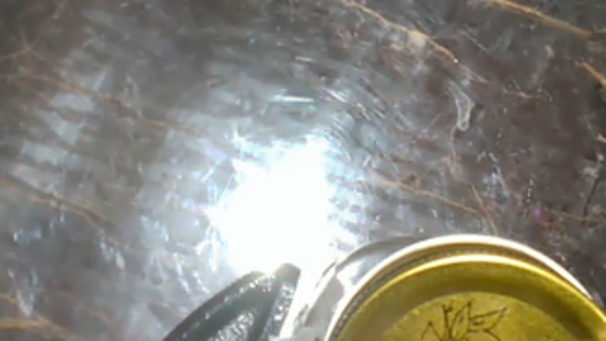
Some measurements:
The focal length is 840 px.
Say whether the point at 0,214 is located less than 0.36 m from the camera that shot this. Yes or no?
Yes
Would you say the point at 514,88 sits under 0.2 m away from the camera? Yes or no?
No
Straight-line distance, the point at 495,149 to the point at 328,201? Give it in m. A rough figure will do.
0.06 m
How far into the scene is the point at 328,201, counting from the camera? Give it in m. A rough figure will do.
0.30 m
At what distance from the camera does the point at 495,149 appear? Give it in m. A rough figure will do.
0.30 m
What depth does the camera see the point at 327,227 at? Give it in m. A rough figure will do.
0.29 m
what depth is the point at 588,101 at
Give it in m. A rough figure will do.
0.31 m
